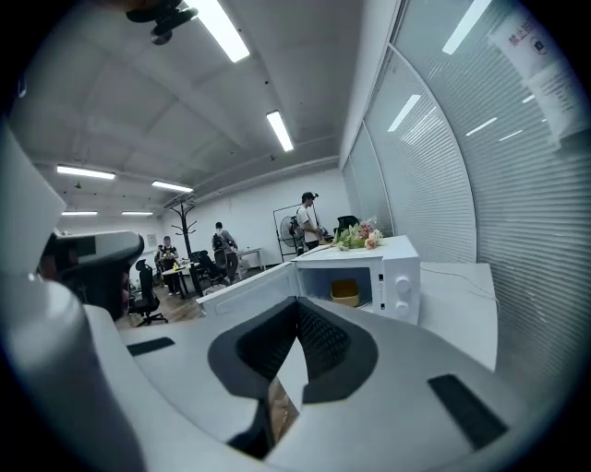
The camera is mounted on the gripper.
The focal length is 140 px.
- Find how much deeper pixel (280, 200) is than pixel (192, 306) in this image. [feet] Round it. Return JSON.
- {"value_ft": 8}
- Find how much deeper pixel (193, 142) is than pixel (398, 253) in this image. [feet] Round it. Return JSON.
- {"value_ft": 9}
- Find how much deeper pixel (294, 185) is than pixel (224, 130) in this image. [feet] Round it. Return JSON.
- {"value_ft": 5}
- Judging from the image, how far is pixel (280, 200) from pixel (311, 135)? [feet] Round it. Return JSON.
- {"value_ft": 8}
